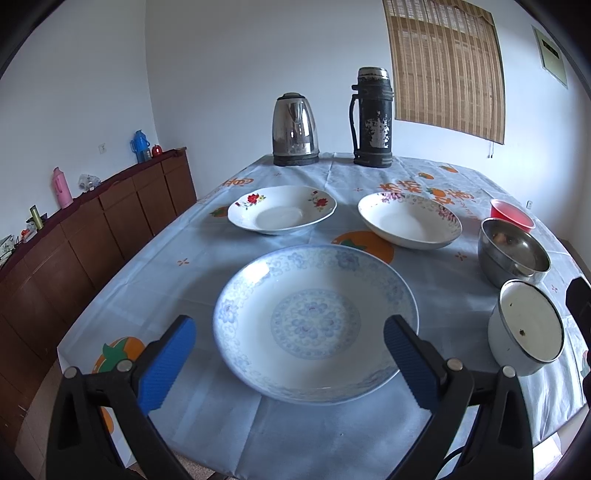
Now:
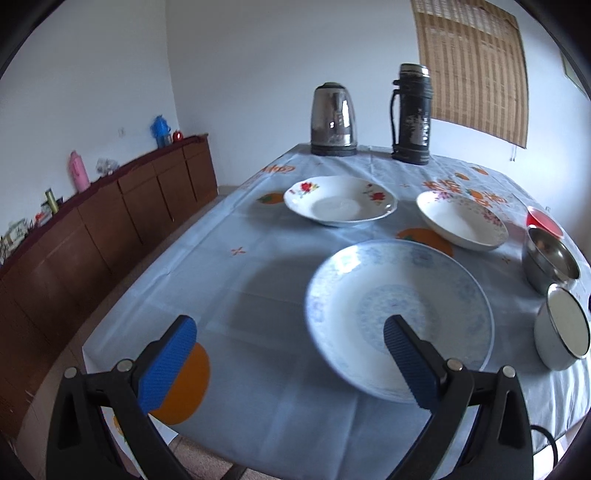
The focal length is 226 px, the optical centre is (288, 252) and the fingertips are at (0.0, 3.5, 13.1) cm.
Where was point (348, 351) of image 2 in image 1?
[254, 350]
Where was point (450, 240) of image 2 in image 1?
[391, 241]
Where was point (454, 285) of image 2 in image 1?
[382, 287]
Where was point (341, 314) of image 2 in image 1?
[256, 316]
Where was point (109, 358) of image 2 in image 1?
[75, 357]
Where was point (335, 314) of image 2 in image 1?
[250, 316]
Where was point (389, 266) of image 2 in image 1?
[313, 270]
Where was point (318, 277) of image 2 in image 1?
[234, 283]
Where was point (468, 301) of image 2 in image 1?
[396, 303]
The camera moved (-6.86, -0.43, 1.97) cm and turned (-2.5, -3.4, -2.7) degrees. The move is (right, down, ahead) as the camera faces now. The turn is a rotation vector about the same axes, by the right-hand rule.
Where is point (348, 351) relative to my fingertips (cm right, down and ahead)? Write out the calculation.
In image 1: (254, 350)
Lens distortion: too large to triangulate
Depth ≈ 16.4 cm
Right of the camera ≈ 4.7 cm
Down from the camera ≈ 7.9 cm
From the fingertips = (right, down, depth) − fingertips = (4.7, 7.9, 16.4) − (0.0, 3.5, 13.1) = (4.7, 4.4, 3.3) cm
Would closing now pinch that exact spot? no
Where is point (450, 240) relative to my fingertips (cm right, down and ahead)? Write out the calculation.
In image 1: (391, 241)
Lens distortion: too large to triangulate
Depth ≈ 25.3 cm
Right of the camera ≈ 22.2 cm
Down from the camera ≈ -1.6 cm
From the fingertips = (right, down, depth) − fingertips = (22.2, -1.6, 25.3) − (0.0, 3.5, 13.1) = (22.2, -5.1, 12.2) cm
Would closing now pinch that exact spot? no
